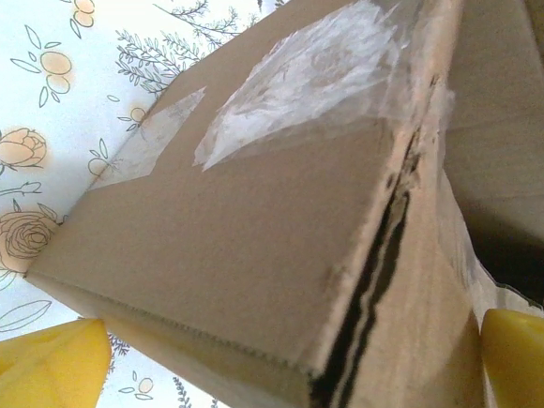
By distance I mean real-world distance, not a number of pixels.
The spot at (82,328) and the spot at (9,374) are 0.018 m apart.
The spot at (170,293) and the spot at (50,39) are 0.159 m apart.
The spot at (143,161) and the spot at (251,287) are 0.101 m apart.
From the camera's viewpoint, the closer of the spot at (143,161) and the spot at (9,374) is the spot at (9,374).
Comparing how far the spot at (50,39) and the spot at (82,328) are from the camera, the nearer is the spot at (82,328).
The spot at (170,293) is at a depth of 0.077 m.
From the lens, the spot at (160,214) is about 0.104 m away.
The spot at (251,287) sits 0.062 m from the camera.
